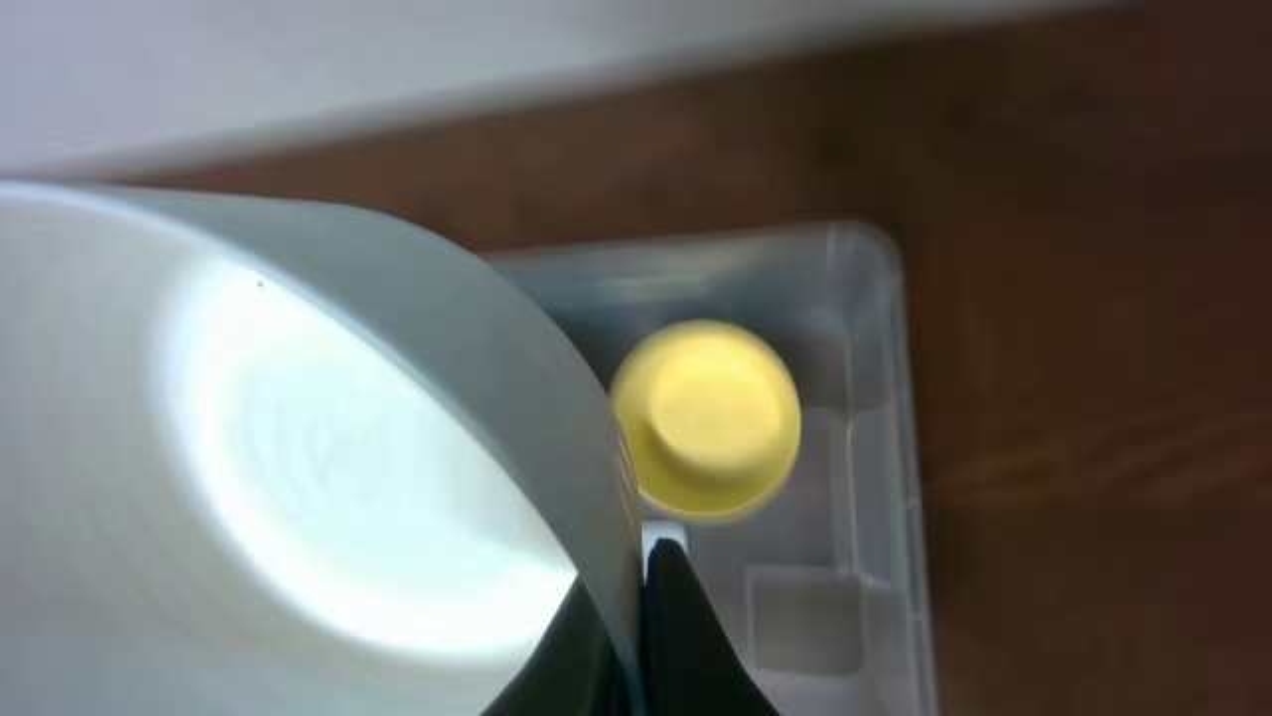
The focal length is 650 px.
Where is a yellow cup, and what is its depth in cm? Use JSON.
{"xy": [704, 398], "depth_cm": 44.0}
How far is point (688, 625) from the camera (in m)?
0.066
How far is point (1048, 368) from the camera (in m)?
0.406
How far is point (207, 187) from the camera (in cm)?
62.8
